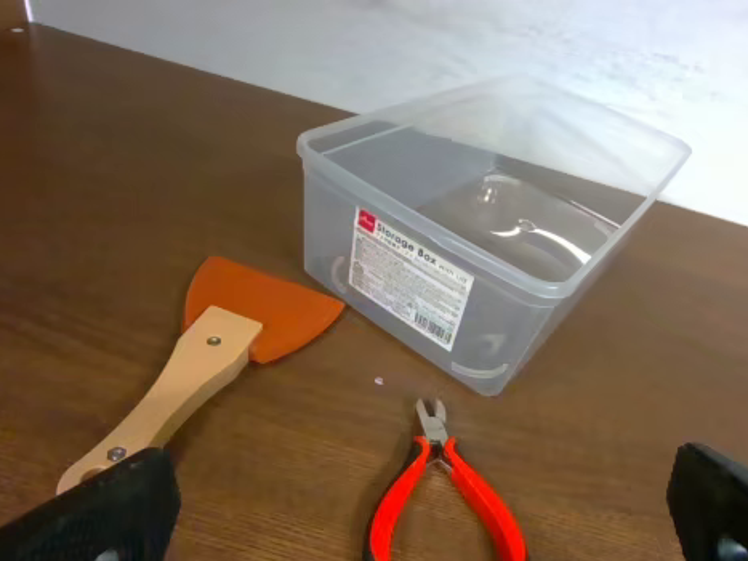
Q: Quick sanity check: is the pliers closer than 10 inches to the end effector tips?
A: Yep.
